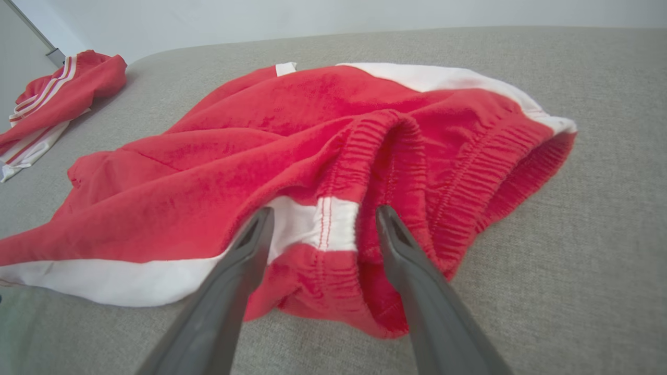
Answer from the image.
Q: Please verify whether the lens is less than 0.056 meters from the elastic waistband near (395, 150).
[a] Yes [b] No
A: [b]
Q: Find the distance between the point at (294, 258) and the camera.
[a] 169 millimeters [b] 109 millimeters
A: [b]
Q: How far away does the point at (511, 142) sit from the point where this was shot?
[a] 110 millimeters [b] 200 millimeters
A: [a]
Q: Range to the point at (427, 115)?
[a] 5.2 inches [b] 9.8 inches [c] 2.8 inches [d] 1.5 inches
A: [a]
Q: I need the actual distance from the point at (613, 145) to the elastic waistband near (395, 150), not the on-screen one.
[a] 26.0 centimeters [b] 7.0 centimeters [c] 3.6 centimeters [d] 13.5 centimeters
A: [d]
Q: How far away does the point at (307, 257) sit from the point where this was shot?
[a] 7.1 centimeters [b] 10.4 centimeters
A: [b]
